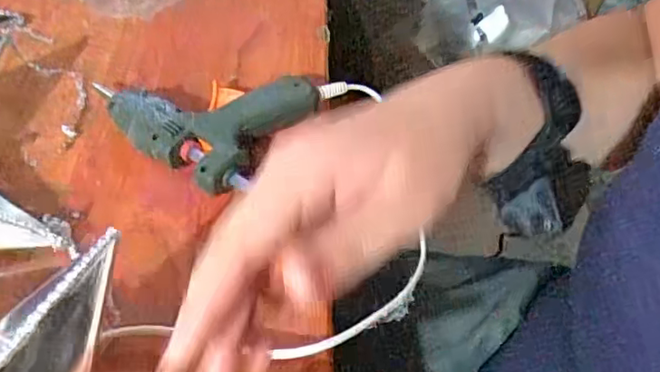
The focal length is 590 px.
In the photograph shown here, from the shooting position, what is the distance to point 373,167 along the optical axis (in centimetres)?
21.9

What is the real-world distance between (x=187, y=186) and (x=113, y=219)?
1.94 inches

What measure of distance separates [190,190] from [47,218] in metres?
0.08

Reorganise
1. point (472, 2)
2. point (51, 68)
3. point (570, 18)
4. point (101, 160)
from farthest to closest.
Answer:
point (570, 18) > point (472, 2) > point (51, 68) > point (101, 160)

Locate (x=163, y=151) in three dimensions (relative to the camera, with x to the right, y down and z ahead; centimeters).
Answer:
(-10.7, -2.2, 37.6)

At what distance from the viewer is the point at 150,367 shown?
0.31 metres

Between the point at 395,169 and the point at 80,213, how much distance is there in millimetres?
235

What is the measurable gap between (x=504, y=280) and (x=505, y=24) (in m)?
0.80

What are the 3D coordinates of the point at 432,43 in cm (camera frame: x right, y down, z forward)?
(19.4, -26.9, 110.4)

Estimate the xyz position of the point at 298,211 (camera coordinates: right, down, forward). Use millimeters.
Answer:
(-11, 9, 206)

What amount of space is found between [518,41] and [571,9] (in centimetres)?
13.3

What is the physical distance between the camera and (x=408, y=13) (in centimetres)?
102.0

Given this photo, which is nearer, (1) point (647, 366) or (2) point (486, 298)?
(1) point (647, 366)

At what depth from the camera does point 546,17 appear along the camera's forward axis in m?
1.15

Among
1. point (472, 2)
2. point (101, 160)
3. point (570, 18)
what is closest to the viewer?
point (101, 160)

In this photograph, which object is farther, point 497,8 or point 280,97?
point 497,8

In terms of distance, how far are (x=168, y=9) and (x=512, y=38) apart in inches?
32.77

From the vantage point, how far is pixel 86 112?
0.42 meters

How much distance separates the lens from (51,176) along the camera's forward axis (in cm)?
38.5

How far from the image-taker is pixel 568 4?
1170 mm

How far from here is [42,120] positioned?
41.4cm

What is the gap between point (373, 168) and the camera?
218mm
